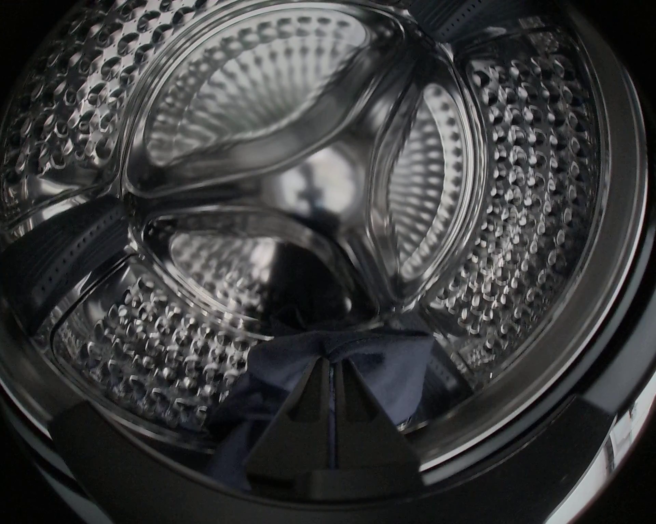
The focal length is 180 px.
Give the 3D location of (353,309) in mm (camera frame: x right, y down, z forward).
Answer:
(42, 79, 282)

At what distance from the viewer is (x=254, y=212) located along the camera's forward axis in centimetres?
16.8

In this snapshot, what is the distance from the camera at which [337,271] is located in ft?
0.732

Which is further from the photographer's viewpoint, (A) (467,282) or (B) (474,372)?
(A) (467,282)

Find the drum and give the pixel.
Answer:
(533,171)

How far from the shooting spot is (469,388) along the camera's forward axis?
0.461 feet

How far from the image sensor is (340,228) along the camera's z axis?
192mm

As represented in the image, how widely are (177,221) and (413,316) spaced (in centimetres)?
35.3

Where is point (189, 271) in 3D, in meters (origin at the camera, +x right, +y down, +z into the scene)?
(-0.199, 0.014, 0.215)

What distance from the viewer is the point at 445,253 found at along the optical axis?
261mm

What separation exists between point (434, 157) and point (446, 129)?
0.049 meters

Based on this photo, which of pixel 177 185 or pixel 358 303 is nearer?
pixel 177 185

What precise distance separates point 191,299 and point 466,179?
45.1cm

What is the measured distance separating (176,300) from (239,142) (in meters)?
0.222

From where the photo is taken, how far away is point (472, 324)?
0.189 meters

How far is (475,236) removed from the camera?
21.6cm

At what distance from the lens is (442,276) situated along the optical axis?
259 millimetres
